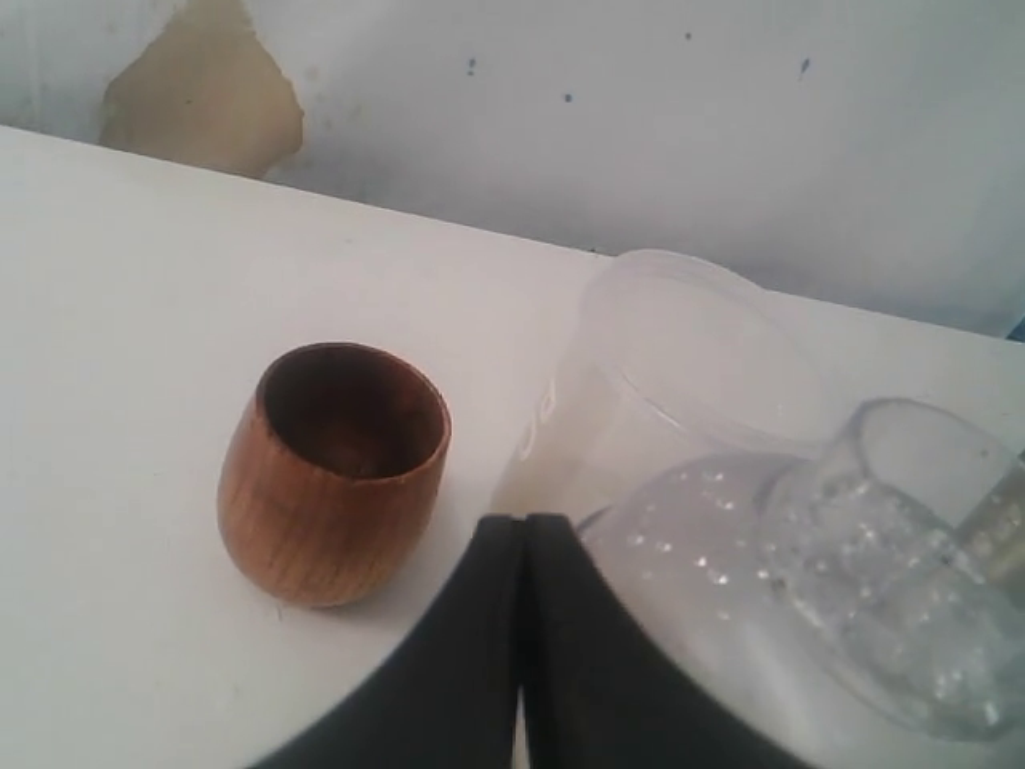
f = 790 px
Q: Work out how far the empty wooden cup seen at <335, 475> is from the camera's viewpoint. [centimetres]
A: 24.3 centimetres
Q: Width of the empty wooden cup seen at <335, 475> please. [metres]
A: 0.071 metres
